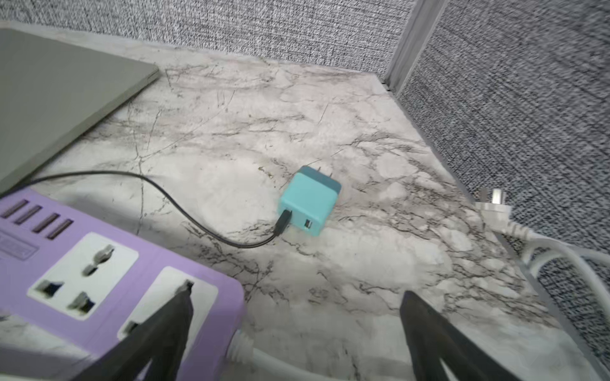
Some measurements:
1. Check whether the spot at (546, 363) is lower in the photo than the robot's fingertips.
Yes.
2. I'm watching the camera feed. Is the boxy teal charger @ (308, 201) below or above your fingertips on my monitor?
Above.
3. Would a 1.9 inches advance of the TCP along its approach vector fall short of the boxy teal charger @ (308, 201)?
Yes.
